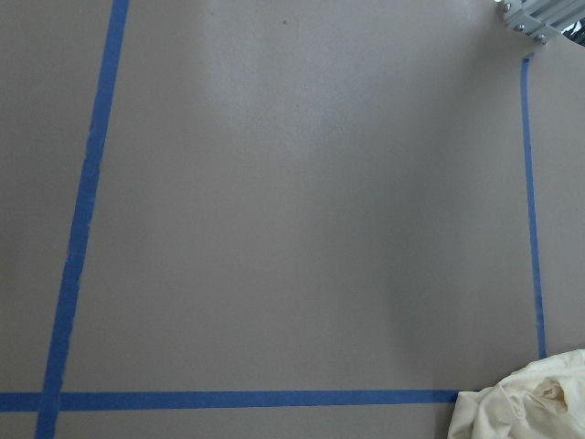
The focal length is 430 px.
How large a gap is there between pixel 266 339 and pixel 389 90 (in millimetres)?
236

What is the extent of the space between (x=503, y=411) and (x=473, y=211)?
0.169 meters

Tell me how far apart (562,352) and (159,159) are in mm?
404

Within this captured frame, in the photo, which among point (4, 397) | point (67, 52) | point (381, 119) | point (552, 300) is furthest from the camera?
point (552, 300)

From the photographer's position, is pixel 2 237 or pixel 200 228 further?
pixel 200 228

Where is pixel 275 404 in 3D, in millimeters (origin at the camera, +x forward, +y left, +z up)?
(282, 12, -121)

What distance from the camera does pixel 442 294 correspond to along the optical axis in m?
0.357

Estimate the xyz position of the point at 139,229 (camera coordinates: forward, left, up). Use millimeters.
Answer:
(267, 96, -4)

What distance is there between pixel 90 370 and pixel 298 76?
0.251 meters

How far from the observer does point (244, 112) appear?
0.311m

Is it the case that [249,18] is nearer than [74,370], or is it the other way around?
[74,370]

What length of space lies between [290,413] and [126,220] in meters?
0.166

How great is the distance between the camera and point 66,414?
0.233 metres

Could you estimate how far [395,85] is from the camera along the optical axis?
376 millimetres

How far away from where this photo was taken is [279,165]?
315mm

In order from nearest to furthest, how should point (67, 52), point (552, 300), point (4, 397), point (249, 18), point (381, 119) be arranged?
point (4, 397), point (67, 52), point (249, 18), point (381, 119), point (552, 300)

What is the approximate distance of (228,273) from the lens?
28.5 centimetres

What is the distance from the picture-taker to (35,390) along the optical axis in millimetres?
229

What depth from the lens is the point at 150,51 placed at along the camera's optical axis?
11.38 inches

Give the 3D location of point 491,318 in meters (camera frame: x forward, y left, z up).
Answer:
(0.374, -0.175, -0.085)

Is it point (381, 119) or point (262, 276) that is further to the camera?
point (381, 119)

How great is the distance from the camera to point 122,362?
249 millimetres

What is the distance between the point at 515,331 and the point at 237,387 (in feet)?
0.857
